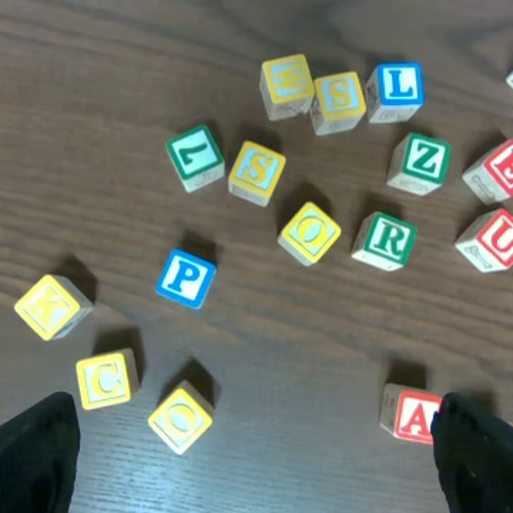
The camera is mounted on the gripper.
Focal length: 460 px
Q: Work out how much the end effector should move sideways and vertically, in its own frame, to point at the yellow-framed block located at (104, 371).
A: You'd move 0.090 metres left and 0.116 metres down.
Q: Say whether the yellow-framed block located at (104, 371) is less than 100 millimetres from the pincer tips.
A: No
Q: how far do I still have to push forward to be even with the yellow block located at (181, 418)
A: 0.140 metres from the fingertips.
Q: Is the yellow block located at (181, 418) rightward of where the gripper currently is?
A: No
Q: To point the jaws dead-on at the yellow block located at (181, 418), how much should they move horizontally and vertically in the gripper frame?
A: It's 0.043 metres left and 0.142 metres down in the gripper's frame.
